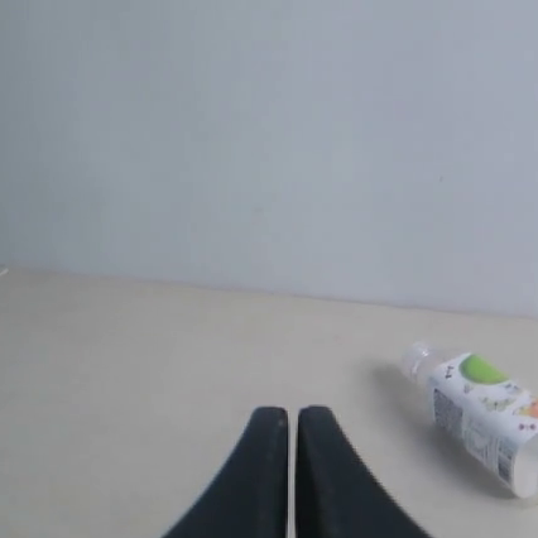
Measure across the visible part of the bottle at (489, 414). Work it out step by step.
Physical size ≈ 7.1 cm
Opposite edges: (462, 446), (517, 384)
Size in pixels = sqrt((517 - 462)^2 + (446 - 384)^2) = 83 px
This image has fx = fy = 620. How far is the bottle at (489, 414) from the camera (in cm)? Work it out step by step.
Distance = focal length * physical size / size in pixels = 620 * 7.1 / 83 = 53.0 cm
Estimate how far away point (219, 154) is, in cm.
74.9
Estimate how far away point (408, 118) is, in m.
0.627
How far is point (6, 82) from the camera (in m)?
0.825
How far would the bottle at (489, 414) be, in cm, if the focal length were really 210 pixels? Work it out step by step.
Distance = focal length * physical size / size in pixels = 210 * 7.1 / 83 = 18.0 cm
